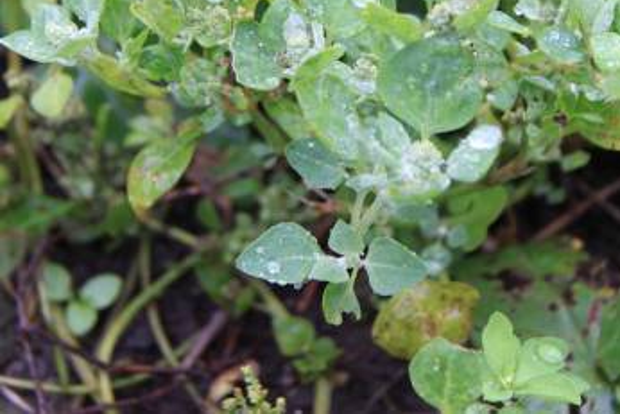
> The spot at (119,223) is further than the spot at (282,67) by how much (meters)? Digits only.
0.099
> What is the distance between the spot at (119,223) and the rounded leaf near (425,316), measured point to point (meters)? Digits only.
0.093
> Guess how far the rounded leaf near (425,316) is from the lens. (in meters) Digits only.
0.468
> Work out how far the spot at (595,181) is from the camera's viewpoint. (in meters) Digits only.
0.539
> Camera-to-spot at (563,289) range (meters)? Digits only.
0.497
